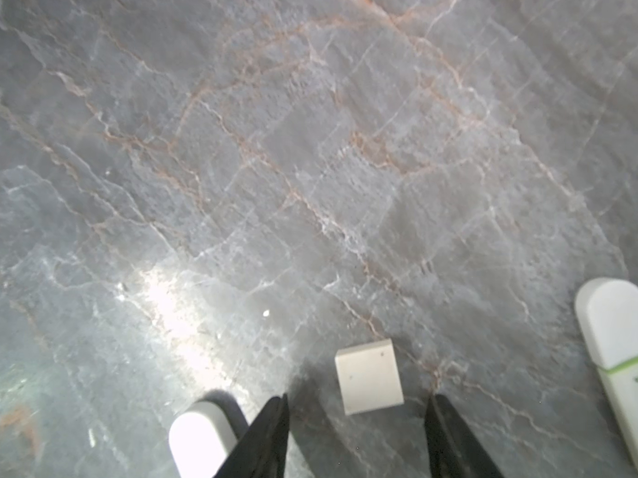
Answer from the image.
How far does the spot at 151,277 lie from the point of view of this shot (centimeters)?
Around 11.2 cm.
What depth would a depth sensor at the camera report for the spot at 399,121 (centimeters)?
Around 9.6 cm.
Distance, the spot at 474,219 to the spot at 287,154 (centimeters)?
Around 6.3 cm.
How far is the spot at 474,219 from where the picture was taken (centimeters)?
Around 9.2 cm.
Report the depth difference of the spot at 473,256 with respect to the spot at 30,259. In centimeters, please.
Around -2.8 cm.
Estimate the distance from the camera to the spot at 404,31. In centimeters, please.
Around 9.6 cm.
